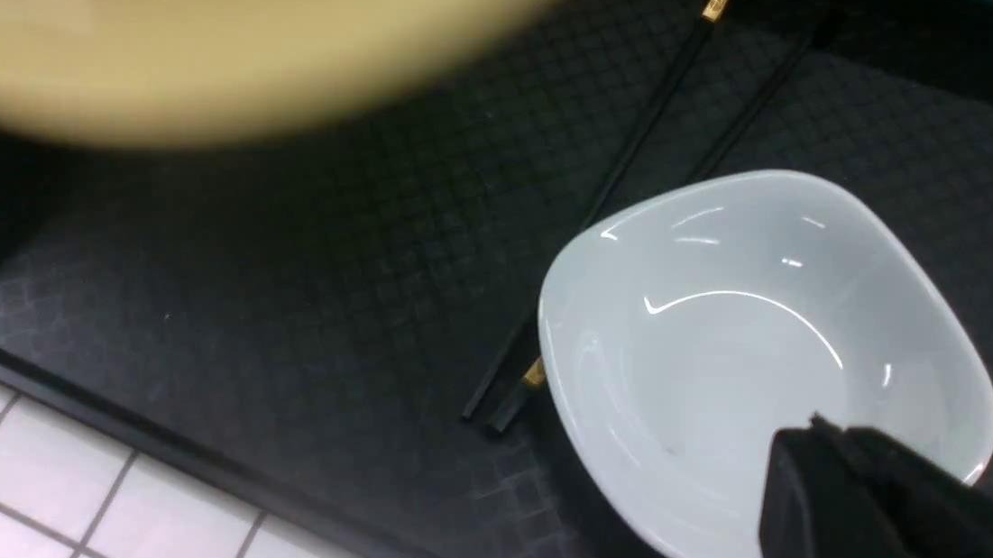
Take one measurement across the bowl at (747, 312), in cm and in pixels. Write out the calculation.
Physical span ≈ 13.1 cm
Opposite edges: (576, 450), (932, 284)
Apparent span = √((932 − 576)² + (450 − 284)²) = 393 px
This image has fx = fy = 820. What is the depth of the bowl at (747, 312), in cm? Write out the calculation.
Depth = focal length × physical span ÷ apparent span = 820 × 13.1 ÷ 393 = 27.3 cm
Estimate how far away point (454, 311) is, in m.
0.303
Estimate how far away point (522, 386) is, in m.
0.286
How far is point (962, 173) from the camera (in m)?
0.335
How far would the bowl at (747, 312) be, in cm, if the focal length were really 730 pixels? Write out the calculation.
Depth = focal length × physical span ÷ apparent span = 730 × 13.1 ÷ 393 = 24.3 cm
